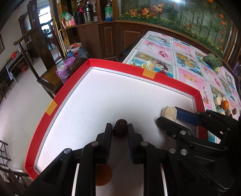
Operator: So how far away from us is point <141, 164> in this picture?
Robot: Approximately 4.0 inches.
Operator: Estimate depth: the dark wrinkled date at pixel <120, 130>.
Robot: It's roughly 4.5 inches from the lens.
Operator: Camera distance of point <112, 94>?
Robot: 6.6 inches, roughly.
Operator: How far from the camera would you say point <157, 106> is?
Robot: Around 6.0 inches.
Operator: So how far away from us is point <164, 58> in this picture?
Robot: 10.6 inches from the camera.
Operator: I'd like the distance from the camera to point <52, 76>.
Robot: I'd estimate 24.6 inches.
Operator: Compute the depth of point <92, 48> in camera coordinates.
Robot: Somewhere near 51.3 inches.
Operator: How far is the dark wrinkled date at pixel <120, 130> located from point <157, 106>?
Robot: Looks like 3.2 inches.
